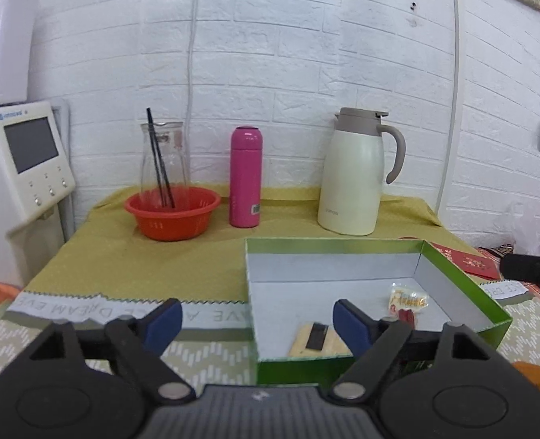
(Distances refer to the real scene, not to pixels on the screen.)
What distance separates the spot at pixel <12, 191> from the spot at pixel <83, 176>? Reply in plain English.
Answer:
Straight line: 243 millimetres.
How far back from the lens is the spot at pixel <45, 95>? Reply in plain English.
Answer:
Estimated at 511 millimetres.
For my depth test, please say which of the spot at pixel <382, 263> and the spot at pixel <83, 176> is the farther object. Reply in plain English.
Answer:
It would be the spot at pixel <83, 176>.
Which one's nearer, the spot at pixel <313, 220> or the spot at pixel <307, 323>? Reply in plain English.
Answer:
I'd say the spot at pixel <307, 323>.
